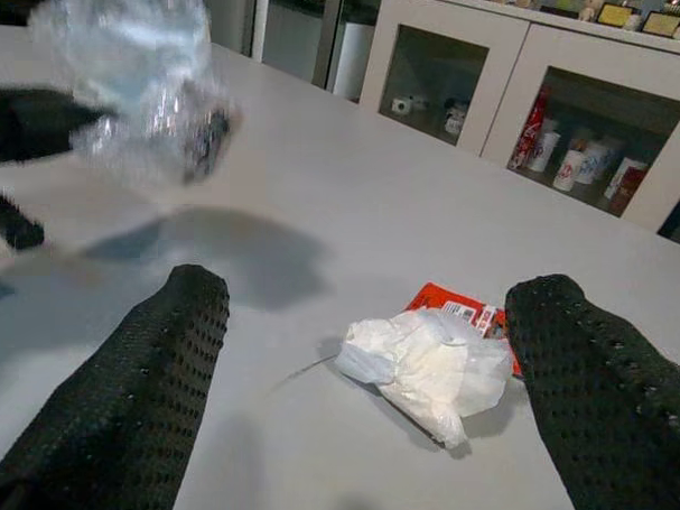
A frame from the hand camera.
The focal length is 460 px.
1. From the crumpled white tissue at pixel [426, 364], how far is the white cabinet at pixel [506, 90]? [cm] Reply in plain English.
A string stretched from the crumpled white tissue at pixel [426, 364] to the white cabinet at pixel [506, 90] would measure 83.2 cm.
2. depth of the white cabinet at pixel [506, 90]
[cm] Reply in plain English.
The z-distance from the camera to the white cabinet at pixel [506, 90] is 88.5 cm.
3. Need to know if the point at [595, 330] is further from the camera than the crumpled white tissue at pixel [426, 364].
nope
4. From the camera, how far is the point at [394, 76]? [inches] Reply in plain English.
The estimated depth of the point at [394, 76] from the camera is 41.9 in.
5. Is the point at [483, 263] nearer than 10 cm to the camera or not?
nope
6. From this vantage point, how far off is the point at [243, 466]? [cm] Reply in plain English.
From the viewpoint of this photo, the point at [243, 466] is 16.6 cm away.
